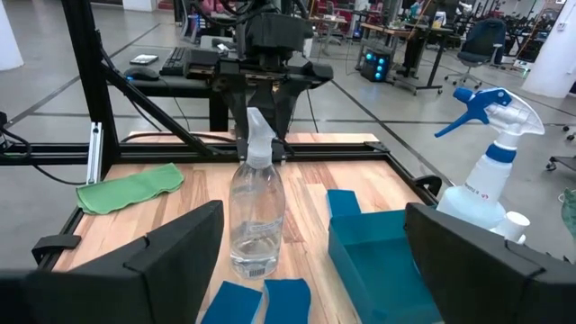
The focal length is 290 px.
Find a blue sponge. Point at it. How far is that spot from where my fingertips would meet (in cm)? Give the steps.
Where the fingertips would meet: pixel (316, 211), depth ~ 10.9 cm
Blue sponge: pixel (289, 291), depth ~ 44.3 cm
Ahead = object depth - fingertip depth = 44.3 - 10.9 = 33.4 cm
Right of the fingertips ~ -0.9 cm
Down from the fingertips ~ 17.7 cm
Total distance = sqrt(ahead**2 + right**2 + down**2) = sqrt(33.4**2 + (-0.9)**2 + 17.7**2) = 37.8 cm
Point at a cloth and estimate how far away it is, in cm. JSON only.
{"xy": [106, 196], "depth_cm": 59.8}
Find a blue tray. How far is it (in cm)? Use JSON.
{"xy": [369, 247], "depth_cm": 55.3}
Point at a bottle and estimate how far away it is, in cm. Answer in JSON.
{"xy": [497, 107], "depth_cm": 37.6}
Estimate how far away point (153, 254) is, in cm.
6.6
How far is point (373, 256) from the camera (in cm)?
53.6
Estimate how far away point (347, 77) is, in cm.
516.1
